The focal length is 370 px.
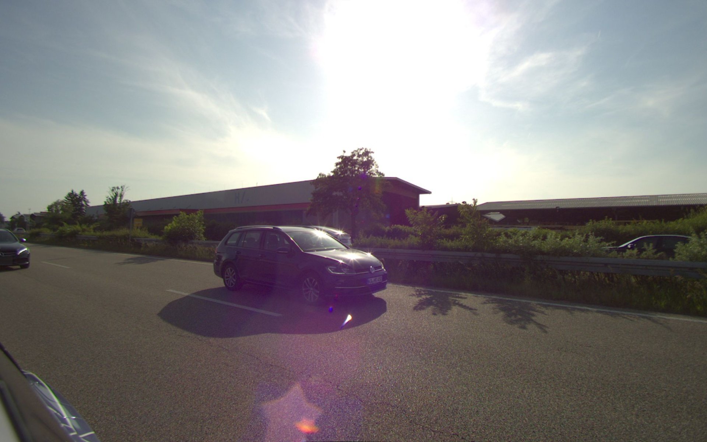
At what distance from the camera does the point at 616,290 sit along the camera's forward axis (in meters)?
7.20

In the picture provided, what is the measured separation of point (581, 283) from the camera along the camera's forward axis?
7.56 m

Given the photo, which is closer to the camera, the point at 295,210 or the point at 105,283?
the point at 105,283

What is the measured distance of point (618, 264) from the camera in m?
7.51

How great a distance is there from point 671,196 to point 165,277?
230 ft

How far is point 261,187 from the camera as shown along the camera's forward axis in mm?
64829

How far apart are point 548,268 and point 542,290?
838 mm

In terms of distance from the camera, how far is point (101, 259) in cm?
1751

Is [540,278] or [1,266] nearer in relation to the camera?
[540,278]

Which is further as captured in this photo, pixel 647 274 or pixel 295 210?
pixel 295 210

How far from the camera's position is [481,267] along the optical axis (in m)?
9.15

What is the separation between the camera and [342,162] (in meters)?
39.4

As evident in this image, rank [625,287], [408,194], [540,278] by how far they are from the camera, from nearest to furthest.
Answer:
[625,287]
[540,278]
[408,194]

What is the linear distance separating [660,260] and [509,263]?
110 inches

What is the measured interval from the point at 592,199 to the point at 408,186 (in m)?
31.4

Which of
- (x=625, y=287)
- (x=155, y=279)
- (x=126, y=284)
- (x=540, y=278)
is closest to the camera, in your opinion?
(x=625, y=287)

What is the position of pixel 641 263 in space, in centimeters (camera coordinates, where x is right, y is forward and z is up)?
(582, 728, -84)

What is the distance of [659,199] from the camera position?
53088 mm

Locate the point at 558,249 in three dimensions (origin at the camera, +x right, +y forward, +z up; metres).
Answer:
(4.68, 8.19, -0.65)

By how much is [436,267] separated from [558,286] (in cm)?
317

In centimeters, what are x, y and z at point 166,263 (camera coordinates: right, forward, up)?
(-745, 1510, -176)

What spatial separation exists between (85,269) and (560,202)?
68.0 m

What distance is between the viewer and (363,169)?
128 ft
